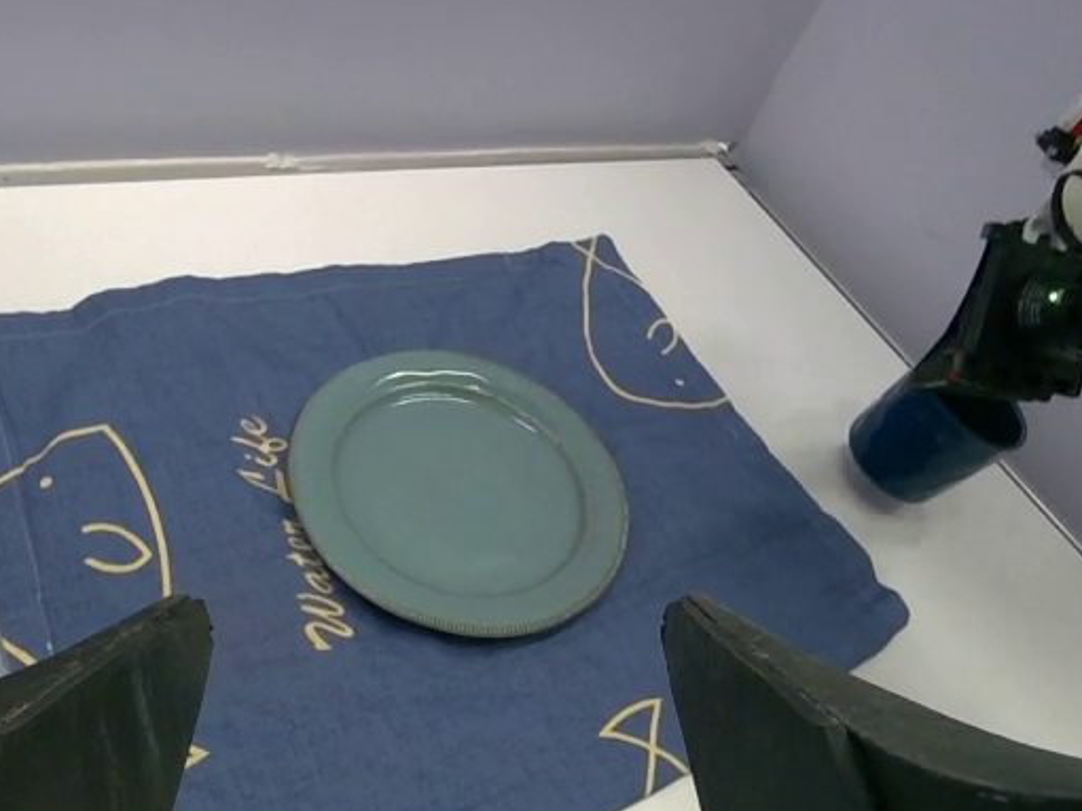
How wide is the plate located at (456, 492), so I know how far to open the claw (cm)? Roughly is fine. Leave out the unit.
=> 22
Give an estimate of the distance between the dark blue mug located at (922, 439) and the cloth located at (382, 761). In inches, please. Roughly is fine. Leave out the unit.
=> 17
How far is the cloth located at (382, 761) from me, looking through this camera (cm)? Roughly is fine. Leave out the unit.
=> 42
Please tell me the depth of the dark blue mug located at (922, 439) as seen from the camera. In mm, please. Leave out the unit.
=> 575
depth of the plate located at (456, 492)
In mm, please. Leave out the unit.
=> 528
